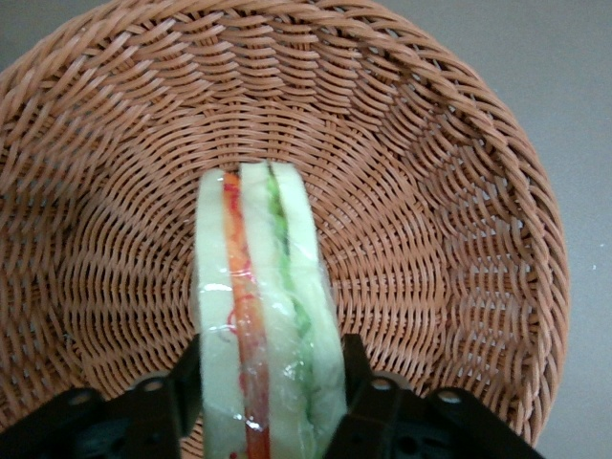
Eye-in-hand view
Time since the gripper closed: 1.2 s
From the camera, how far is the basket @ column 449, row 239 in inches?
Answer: The basket @ column 449, row 239 sits about 7.9 inches away.
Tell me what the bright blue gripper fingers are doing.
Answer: The gripper fingers are black, not bright blue, and they are on either side of a wrapped sandwich.
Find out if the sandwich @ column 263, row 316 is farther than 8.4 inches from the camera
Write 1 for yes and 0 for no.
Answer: 0
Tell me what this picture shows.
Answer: A black gripper holds a plastic-wrapped sandwich over a round brown wicker basket on a grey surface.
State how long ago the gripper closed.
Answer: 1.2 seconds ago
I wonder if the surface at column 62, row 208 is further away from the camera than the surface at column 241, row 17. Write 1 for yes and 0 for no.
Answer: 1
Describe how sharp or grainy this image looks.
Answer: The image is slightly soft and grainy, though the main shapes are still clear.
